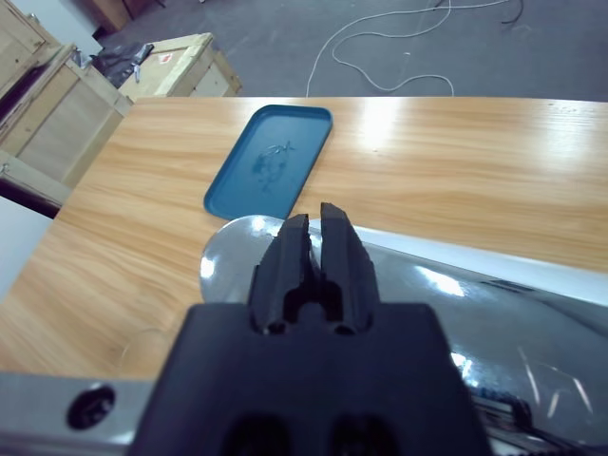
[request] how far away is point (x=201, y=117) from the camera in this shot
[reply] I'd say 22.3 inches.
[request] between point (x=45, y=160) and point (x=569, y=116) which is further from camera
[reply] point (x=45, y=160)
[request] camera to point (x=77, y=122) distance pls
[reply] Depth: 44.1 inches.
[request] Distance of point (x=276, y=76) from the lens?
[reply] Its depth is about 71.0 inches.
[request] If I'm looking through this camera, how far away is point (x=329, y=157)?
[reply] I'd estimate 16.7 inches.
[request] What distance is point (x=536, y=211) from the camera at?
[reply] 11.9 inches, roughly.
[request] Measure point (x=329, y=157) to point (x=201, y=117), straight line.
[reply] It's about 12.2 inches.
